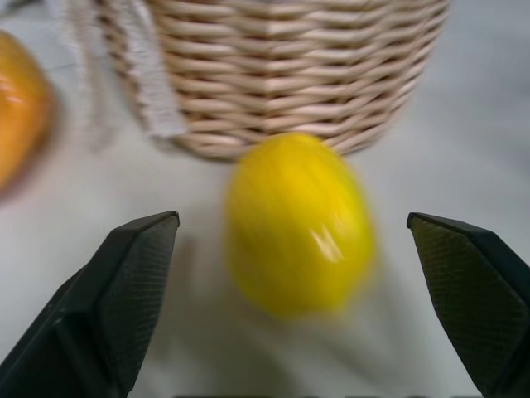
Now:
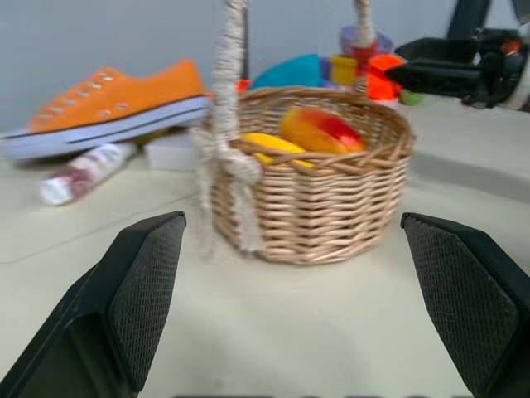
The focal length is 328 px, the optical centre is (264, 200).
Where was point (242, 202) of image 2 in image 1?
[140, 42]
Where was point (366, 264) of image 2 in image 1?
[358, 168]
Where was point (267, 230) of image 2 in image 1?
[189, 101]
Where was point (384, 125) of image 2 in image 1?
out of view
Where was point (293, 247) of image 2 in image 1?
[238, 134]
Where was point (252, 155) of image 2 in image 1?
out of view
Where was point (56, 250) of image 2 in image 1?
out of view
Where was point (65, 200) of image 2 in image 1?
out of view
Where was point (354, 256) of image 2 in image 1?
[343, 155]
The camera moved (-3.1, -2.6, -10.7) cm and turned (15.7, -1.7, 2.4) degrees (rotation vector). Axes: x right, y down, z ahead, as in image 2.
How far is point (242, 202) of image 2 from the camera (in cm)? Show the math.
In image 1: (140, 42)
Lens distortion: small
Corrected for the turn = (140, 42) rotated by (-15.7, 1.7, -2.4) degrees = (157, 148)
Disparity in x = 157 − 242 = -85 px
Pixels from centre = 157 − 264 = -107 px
Depth = (focal length × move right − pixels from centre × move ahead) / disparity = (328 × (-3.1) − (-107) × (-10.7)) / (-85) = (-1016.8 − 1144.9) / (-85) = -2161.7 / (-85) = 25.4 cm
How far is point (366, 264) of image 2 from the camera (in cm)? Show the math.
In image 1: (358, 168)
Lens distortion: small
Corrected for the turn = (358, 168) rotated by (-15.7, 1.7, -2.4) degrees = (370, 254)
Disparity in y = 254 − 264 = -10 px
Pixels from centre = 254 − 200 = 54 px
Depth = (focal length × move down − pixels from centre × move ahead) / disparity = (328 × (-2.6) − 54 × (-10.7)) / (-10) = (-852.8 − (-577.8)) / (-10) = -275 / (-10) = 27.5 cm
